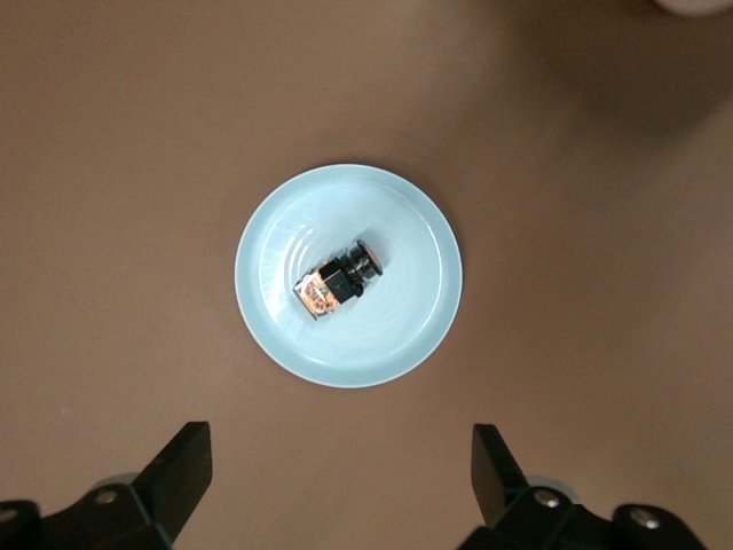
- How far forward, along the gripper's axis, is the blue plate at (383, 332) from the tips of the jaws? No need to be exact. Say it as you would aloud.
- Twenty-two centimetres.
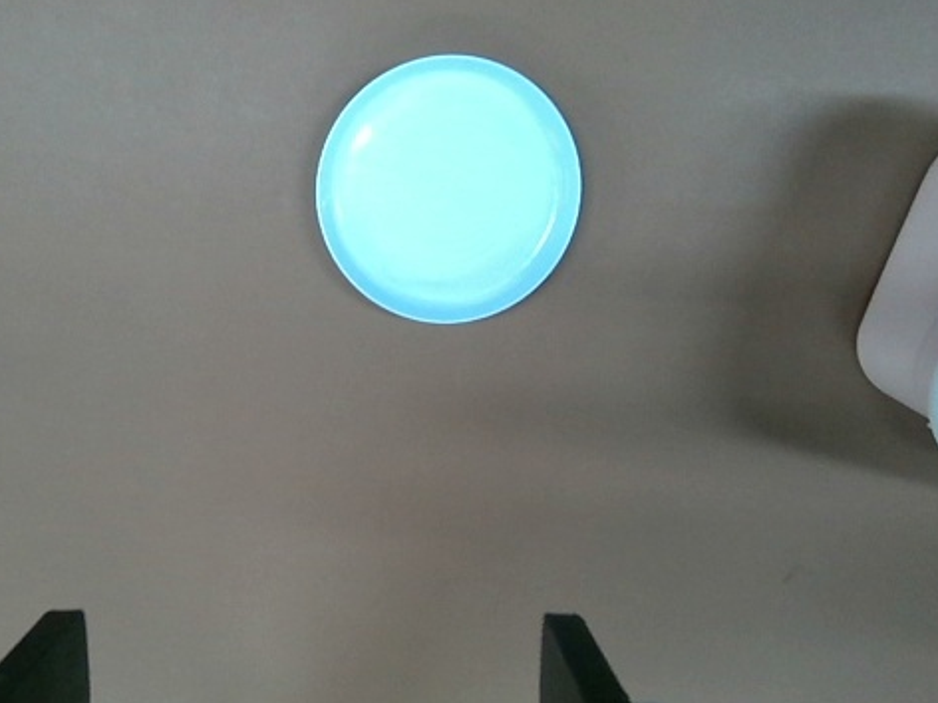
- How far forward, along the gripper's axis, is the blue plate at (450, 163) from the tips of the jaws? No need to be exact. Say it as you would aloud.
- Forty centimetres.
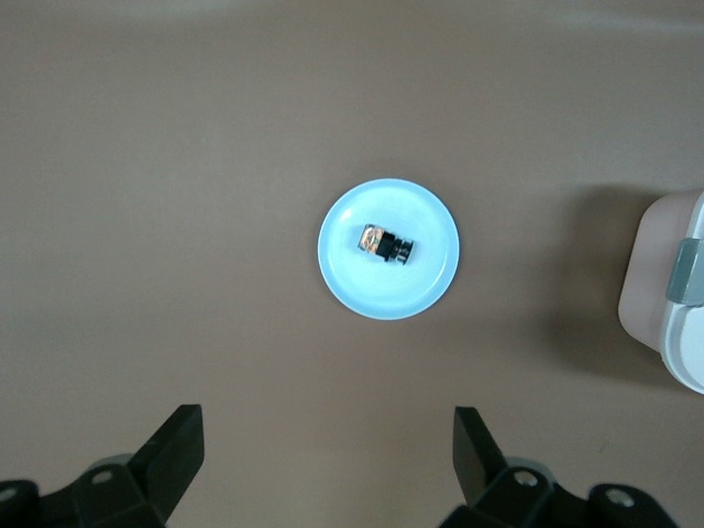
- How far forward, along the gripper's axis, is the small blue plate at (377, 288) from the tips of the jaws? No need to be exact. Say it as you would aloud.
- Forty-two centimetres.
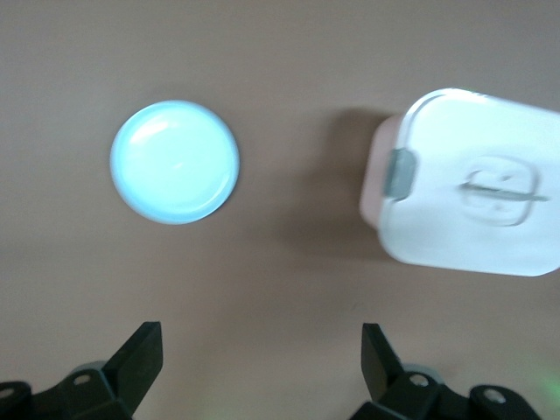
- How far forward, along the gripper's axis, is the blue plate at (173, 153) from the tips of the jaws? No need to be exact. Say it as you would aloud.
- Thirty-eight centimetres.
